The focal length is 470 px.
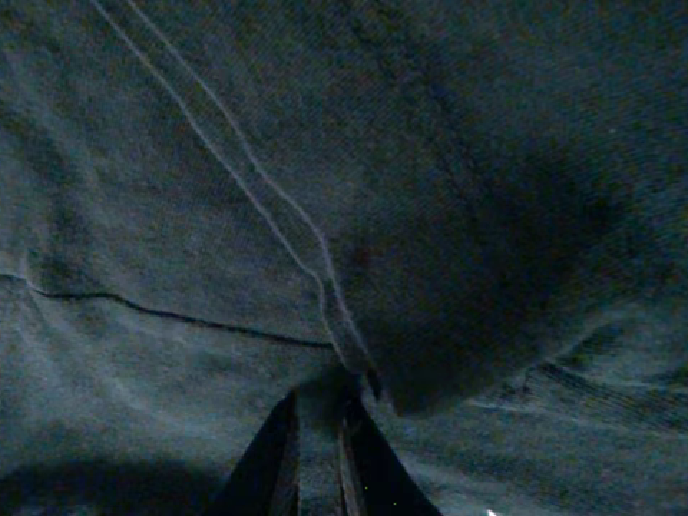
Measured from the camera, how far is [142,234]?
0.10 metres

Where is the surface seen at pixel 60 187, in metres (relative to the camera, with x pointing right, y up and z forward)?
(-0.060, 0.015, 0.095)

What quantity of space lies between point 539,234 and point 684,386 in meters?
0.04

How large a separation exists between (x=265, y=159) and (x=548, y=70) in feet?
0.15

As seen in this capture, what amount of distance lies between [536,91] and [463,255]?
28 mm

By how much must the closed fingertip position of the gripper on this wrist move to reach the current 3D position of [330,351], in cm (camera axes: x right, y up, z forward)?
(0.2, 1.5, 0.1)

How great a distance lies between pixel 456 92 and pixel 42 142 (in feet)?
0.27

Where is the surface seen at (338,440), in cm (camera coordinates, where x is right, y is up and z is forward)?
(-0.1, -4.0, 10.2)

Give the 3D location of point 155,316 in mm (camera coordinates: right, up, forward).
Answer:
(-42, -13, 101)

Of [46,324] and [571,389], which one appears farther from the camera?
[46,324]

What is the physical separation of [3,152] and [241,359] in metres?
0.07

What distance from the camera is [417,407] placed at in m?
0.09

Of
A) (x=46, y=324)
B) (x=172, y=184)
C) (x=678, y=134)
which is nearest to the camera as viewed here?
(x=678, y=134)

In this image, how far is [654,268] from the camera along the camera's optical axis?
0.07m

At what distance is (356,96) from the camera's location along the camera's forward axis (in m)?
0.08

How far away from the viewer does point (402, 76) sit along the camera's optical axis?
2.89 inches

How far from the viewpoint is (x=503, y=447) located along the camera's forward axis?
95 mm

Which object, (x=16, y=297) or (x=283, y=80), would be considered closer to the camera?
(x=283, y=80)

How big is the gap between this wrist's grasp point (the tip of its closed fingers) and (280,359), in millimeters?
16

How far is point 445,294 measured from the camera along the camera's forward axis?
0.09 m

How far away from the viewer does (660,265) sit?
7.4 cm

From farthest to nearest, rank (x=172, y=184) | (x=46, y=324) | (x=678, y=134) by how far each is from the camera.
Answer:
(x=46, y=324) > (x=172, y=184) > (x=678, y=134)

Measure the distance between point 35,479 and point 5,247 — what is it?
90 mm

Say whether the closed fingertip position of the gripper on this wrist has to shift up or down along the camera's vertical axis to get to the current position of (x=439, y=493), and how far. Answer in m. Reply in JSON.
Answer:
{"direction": "down", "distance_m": 0.018}

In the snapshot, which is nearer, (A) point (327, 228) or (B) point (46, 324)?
(A) point (327, 228)

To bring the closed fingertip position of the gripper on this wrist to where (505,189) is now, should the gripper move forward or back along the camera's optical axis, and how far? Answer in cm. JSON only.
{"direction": "back", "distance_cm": 1.7}

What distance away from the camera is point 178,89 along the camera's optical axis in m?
0.08
